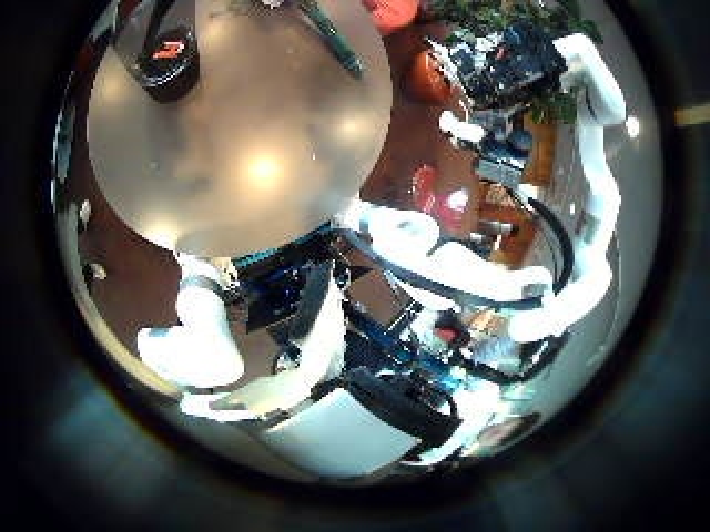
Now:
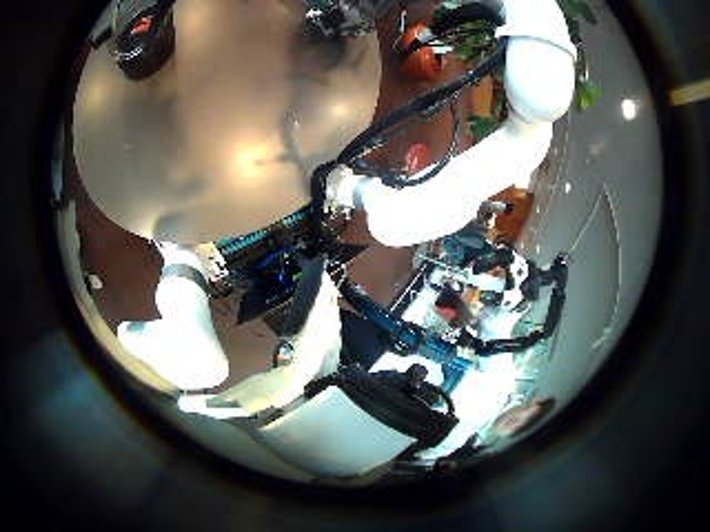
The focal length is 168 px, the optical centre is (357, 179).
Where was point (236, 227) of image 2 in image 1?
[254, 245]
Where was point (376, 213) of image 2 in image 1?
[381, 242]
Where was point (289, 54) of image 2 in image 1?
[309, 87]
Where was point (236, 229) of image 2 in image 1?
[254, 247]
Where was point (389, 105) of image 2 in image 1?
[398, 126]
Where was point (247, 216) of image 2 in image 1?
[265, 235]
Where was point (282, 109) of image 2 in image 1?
[301, 140]
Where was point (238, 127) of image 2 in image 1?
[260, 155]
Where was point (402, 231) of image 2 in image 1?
[404, 259]
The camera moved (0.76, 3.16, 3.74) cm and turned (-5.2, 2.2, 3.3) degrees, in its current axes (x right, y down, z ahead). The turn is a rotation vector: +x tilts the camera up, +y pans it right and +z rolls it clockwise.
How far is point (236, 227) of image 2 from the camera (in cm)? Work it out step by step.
Match in image 1: (254, 245)
Lens distortion: too large to triangulate
Depth ≈ 28.0 cm
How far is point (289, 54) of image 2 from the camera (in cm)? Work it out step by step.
Match in image 1: (309, 87)
Lens distortion: too large to triangulate
Depth ≈ 29.9 cm
